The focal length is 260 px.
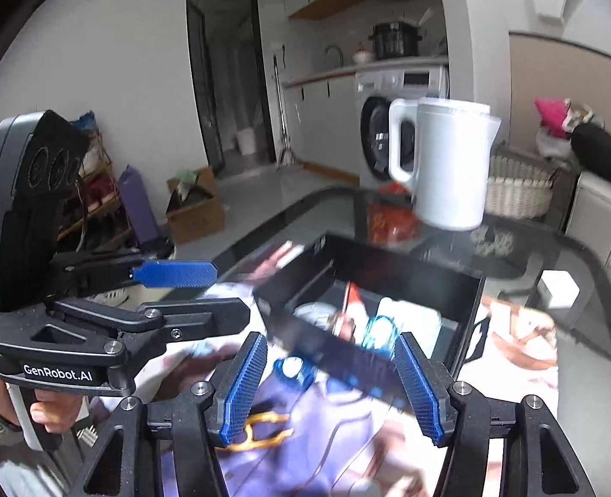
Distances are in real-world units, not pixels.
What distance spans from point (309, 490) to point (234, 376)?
13.9 cm

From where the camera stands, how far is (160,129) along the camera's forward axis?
1410mm

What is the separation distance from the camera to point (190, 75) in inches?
52.53

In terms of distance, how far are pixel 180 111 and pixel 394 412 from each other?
1.87 metres

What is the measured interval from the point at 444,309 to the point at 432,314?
21 mm

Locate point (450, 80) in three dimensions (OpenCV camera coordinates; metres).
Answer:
(0.613, -0.774, 0.853)

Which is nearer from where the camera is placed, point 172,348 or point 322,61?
point 172,348

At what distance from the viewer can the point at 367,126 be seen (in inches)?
53.59

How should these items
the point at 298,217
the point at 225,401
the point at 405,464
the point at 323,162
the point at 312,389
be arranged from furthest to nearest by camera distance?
the point at 323,162 → the point at 298,217 → the point at 312,389 → the point at 405,464 → the point at 225,401

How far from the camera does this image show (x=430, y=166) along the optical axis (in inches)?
15.67

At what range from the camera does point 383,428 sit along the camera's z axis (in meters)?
0.17

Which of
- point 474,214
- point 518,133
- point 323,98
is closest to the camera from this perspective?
point 474,214

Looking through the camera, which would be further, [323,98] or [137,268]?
[323,98]

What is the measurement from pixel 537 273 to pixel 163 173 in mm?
1908

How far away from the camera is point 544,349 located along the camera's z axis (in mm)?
176

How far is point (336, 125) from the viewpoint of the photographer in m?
1.82

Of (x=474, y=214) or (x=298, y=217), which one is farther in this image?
(x=298, y=217)

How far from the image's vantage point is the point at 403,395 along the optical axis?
165mm

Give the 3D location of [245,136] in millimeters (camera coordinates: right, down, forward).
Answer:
(-861, -1581, 3407)

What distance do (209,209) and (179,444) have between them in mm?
1525

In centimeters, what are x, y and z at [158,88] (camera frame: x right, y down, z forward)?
(-98.3, -106.4, 127.6)

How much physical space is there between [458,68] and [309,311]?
3.929 feet

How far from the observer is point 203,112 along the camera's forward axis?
2343mm
